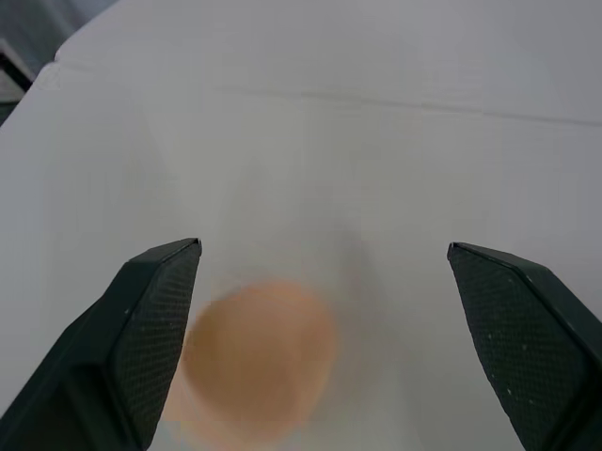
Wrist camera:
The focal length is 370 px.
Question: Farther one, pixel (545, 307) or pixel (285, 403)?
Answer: pixel (285, 403)

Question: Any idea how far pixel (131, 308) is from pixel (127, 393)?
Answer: approximately 14 mm

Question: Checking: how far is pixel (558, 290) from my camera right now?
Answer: approximately 67 mm

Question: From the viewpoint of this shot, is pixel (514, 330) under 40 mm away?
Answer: no

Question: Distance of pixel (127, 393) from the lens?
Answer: approximately 60 mm

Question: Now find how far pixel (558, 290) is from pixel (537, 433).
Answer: approximately 25 mm

